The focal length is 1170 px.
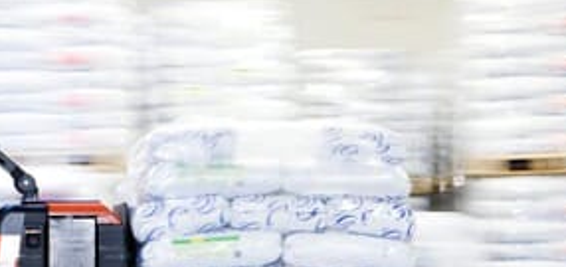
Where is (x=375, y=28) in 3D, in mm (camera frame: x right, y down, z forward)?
(865, -986, 11194)

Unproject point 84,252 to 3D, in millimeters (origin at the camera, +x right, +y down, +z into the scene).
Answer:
(-738, 440, 4307)

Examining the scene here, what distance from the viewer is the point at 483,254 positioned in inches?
264

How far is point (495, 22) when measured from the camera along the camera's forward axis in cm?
679

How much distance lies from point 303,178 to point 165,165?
0.54m

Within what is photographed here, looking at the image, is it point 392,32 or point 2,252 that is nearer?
point 2,252

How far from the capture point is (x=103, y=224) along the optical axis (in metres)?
4.36

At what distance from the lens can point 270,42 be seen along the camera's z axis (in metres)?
7.15

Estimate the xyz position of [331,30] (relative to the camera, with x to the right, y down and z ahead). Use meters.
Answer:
(0.46, -0.97, 11.19)

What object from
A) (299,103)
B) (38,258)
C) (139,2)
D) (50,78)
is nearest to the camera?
(38,258)

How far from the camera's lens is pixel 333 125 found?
183 inches

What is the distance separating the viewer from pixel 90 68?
636cm

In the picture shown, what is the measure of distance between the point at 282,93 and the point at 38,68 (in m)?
1.56

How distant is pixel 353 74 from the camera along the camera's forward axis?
25.4ft

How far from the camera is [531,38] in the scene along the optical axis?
21.9 ft

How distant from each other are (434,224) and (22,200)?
2907mm

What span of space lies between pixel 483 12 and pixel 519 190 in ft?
3.45

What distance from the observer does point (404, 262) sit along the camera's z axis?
463cm

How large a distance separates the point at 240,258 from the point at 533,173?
9.02 ft

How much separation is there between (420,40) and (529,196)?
15.4 feet

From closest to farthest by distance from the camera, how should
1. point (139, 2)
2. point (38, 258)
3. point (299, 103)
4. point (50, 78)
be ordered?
point (38, 258), point (50, 78), point (299, 103), point (139, 2)

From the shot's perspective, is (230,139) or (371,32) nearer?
(230,139)

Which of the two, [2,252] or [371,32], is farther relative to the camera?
[371,32]
